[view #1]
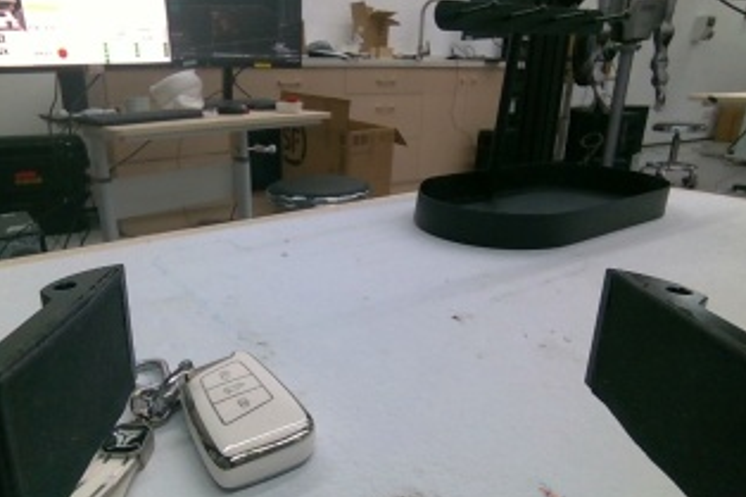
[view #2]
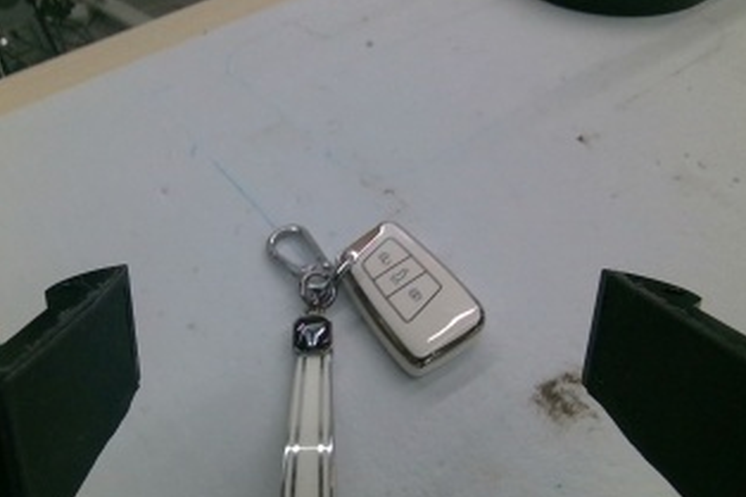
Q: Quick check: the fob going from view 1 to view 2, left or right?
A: Right.
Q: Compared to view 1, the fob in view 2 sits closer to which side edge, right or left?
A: Right.
